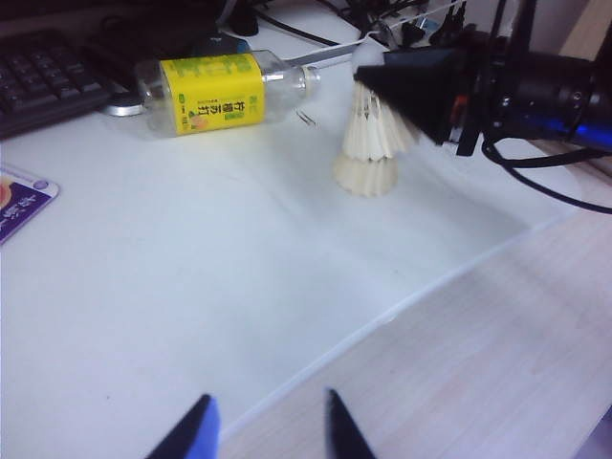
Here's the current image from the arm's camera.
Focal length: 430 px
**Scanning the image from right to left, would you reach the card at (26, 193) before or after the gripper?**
after

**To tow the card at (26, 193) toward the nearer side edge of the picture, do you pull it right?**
no

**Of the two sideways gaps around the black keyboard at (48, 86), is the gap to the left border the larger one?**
no

